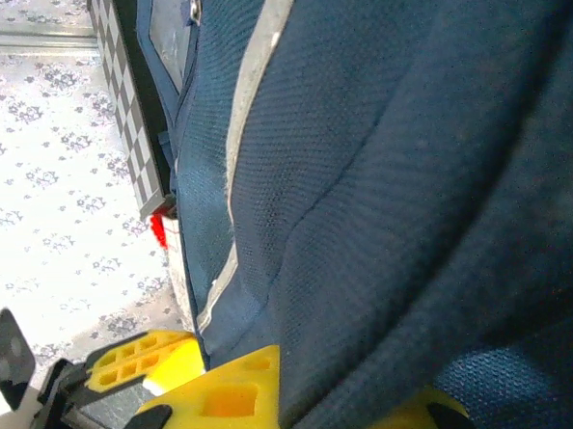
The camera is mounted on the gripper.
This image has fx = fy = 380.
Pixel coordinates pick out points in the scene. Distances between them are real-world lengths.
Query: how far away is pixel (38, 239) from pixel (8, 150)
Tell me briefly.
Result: Approximately 15.6 cm.
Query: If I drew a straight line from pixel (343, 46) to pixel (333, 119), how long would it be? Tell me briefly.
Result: Roughly 1.6 cm.
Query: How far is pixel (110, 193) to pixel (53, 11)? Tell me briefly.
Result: Approximately 31.1 cm.
